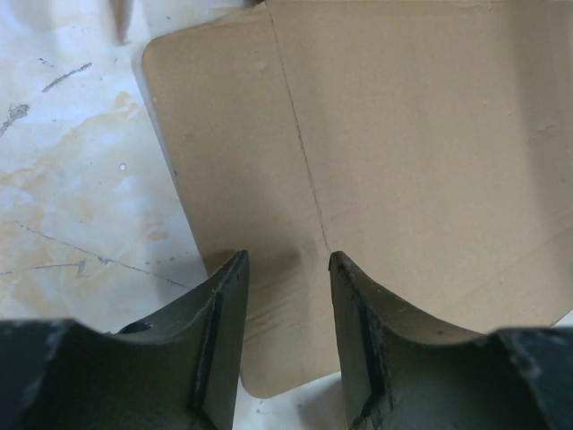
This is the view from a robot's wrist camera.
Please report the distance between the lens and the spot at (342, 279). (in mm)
approximately 120 millimeters
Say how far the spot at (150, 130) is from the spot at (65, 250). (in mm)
approximately 55 millimeters
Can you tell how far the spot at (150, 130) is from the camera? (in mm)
approximately 139 millimeters
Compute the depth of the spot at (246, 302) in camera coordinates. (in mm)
approximately 141 millimeters
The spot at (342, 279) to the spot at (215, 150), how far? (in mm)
approximately 77 millimeters
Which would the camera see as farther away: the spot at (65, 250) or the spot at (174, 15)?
the spot at (174, 15)
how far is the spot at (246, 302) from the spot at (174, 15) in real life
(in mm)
approximately 123 millimeters
